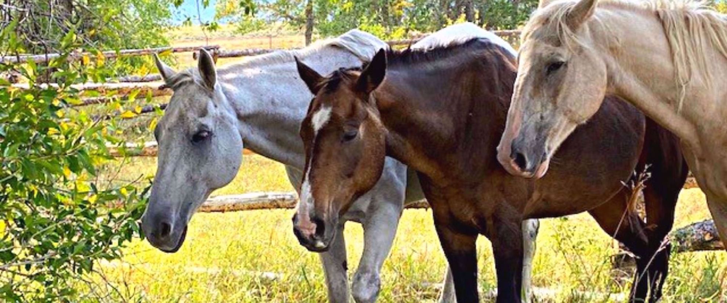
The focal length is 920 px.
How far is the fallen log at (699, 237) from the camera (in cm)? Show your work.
Endpoints: (668, 238), (718, 235)
True size ~ 29.8 cm
Apparent size = sqrt((718 - 668)**2 + (238 - 235)**2) = 50 px
Distance from the camera = focal length * true size / apparent size = 920 * 29.8 / 50 = 548.3 cm
